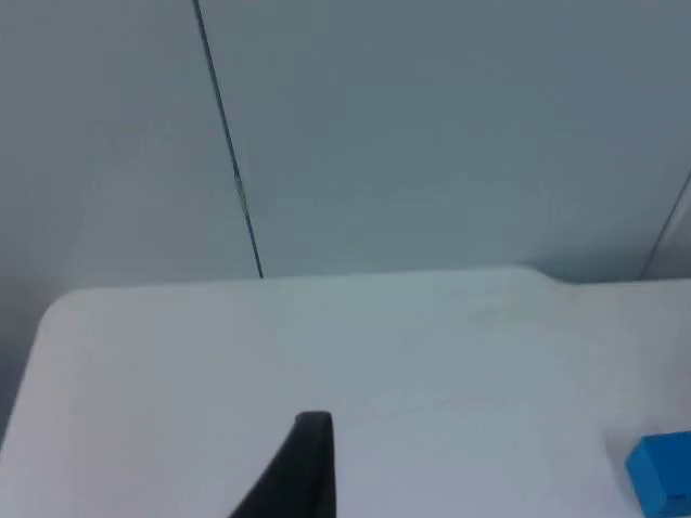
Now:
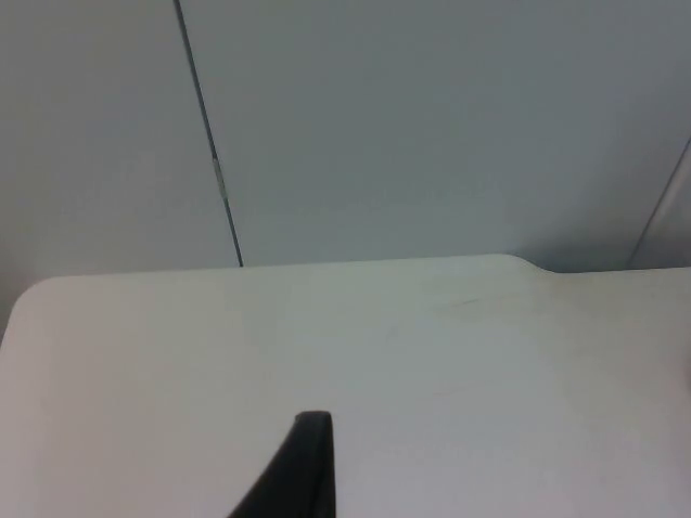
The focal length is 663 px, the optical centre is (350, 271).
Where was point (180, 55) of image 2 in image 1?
[204, 75]
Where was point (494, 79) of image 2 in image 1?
[506, 95]
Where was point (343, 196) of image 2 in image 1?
[359, 209]
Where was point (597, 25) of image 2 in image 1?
[607, 42]
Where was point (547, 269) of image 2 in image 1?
[560, 280]
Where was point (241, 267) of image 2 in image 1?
[260, 278]
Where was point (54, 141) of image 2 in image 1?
[83, 157]
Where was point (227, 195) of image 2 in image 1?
[247, 208]
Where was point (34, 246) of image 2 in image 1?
[61, 258]
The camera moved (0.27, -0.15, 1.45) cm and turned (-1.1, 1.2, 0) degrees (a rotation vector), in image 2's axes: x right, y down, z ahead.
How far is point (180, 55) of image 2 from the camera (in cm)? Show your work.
In image 1: (204, 75)
Lens distortion: small
With the camera's turn undone = (204, 75) rotated by (1.1, -1.2, 0) degrees = (188, 60)
Disparity in x = 188 − 180 = 8 px, too small to triangulate
Depth by eye ≈ 45.4 cm
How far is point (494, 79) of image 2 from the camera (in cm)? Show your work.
In image 1: (506, 95)
Lens distortion: small
With the camera's turn undone = (506, 95) rotated by (1.1, -1.2, 0) degrees = (492, 82)
Disparity in y = 82 − 79 = 3 px, too small to triangulate
Depth by eye ≈ 48.9 cm
